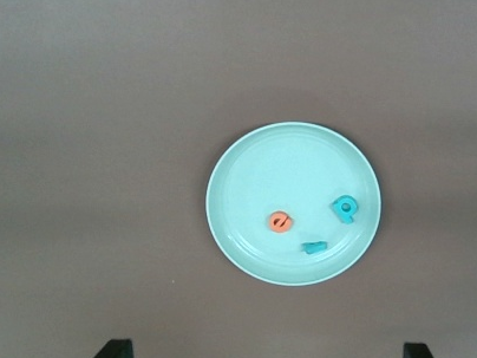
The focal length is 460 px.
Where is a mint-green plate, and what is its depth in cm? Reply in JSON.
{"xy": [293, 167], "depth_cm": 52.7}
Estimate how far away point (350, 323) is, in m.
0.596
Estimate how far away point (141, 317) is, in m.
0.593
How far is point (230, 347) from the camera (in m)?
0.608
